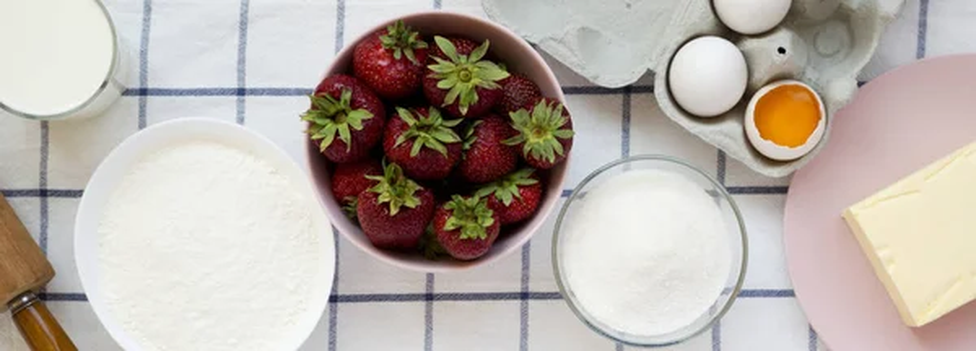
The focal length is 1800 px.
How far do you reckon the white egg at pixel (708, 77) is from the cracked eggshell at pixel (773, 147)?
Roughly 55 millimetres in a straight line.
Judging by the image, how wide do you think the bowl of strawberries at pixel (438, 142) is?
Probably around 144 millimetres.
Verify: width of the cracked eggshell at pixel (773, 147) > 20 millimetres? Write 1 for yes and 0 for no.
1
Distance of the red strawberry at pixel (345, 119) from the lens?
Maybe 963 millimetres.
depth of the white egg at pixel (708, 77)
The depth is 1015 millimetres.
